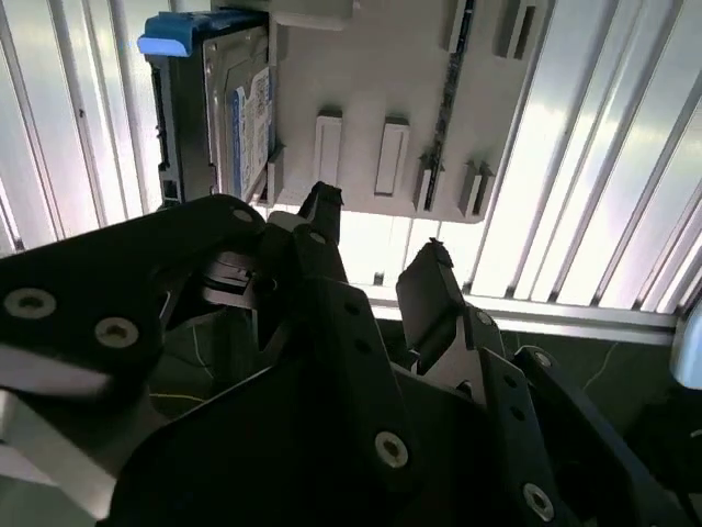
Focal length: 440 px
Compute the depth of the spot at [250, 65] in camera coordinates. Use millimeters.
215 millimetres.
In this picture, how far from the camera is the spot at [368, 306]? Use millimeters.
92 millimetres.
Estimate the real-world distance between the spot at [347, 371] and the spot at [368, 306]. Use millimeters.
22 millimetres.
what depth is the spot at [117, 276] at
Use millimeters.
72 millimetres.
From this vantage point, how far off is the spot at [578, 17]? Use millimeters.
275 millimetres.
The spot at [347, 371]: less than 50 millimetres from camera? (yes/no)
No.
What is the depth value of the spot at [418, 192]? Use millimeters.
314 millimetres.
